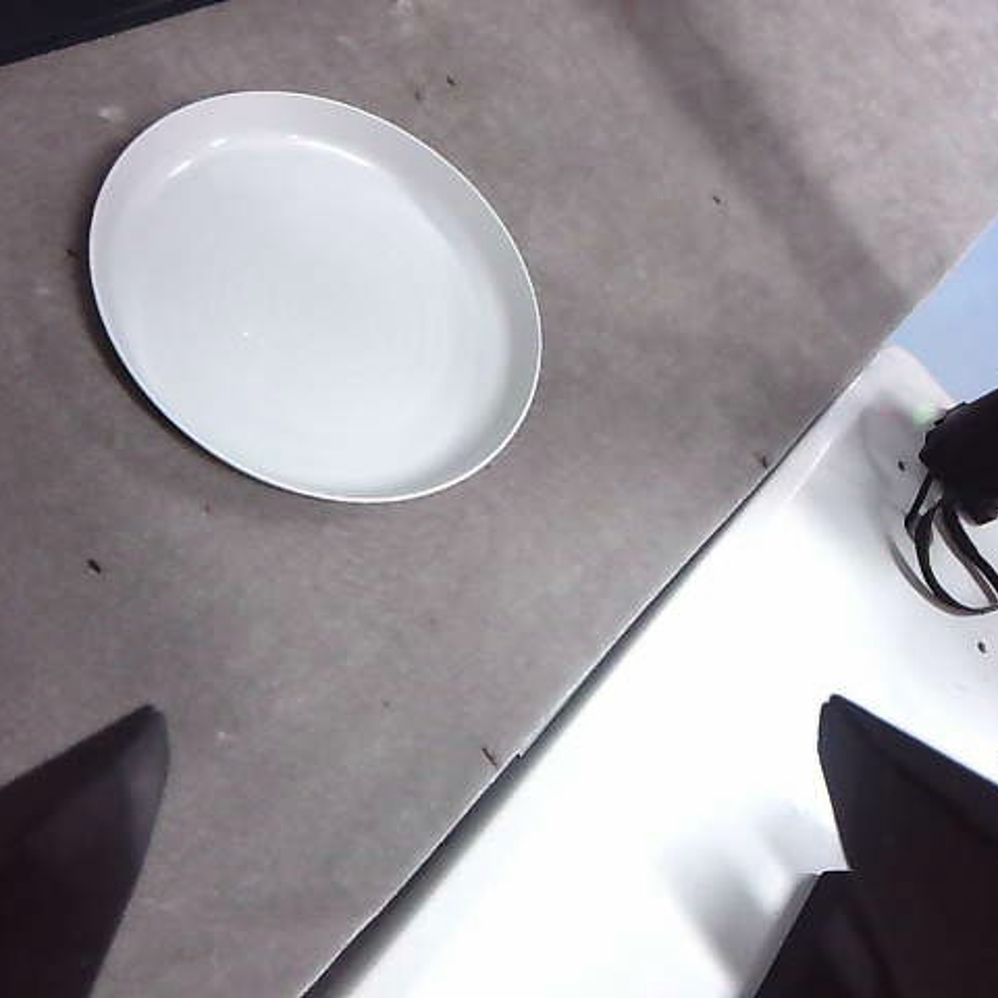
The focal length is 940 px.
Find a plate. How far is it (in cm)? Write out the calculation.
Position in the image: (314, 290)
Edges: (115, 164), (517, 431)
Apparent size = sqrt((517 - 115)^2 + (431 - 164)^2) = 483 px
Real size ≈ 18.7 cm
Distance from the camera = focal length * real size / apparent size = 940 * 18.7 / 483 = 36.4 cm
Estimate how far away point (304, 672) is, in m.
0.343
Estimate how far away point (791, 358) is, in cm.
52.4
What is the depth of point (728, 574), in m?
0.452
